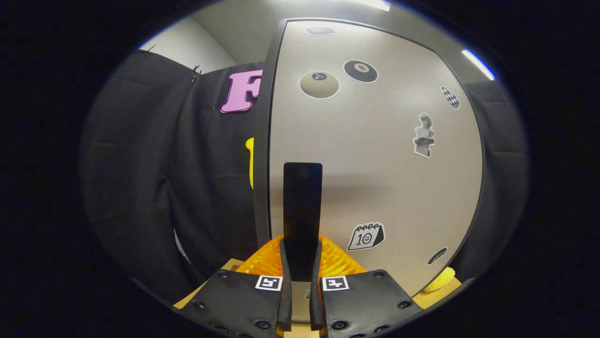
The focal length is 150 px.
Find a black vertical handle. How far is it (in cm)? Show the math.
Pixel: (303, 174)
Edge pixels: (283, 221), (319, 222)
Size in the image = √((319 - 283)² + (222 - 221)²) = 36 px
Physical size ≈ 2.9 cm
Distance from the camera = focal length · physical size / size in the image = 150 · 2.9 / 36 = 12.1 cm
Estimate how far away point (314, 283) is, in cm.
6.2
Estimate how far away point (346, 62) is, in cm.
13.6
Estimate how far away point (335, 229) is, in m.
0.15
